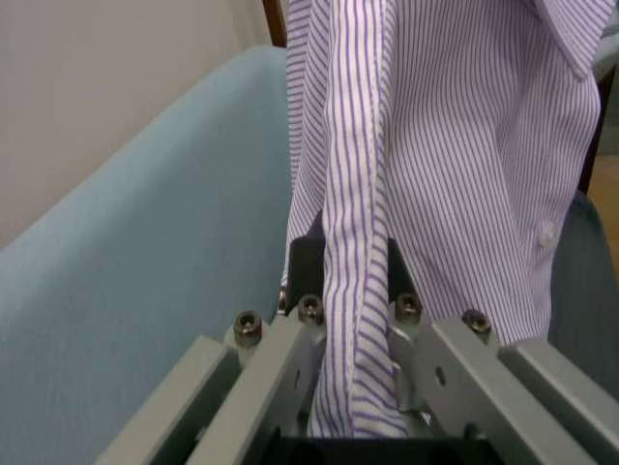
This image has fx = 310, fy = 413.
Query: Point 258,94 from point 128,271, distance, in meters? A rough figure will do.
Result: Approximately 0.40 m.
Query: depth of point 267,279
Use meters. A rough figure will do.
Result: It's about 0.76 m away.
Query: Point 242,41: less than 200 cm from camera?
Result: Yes.
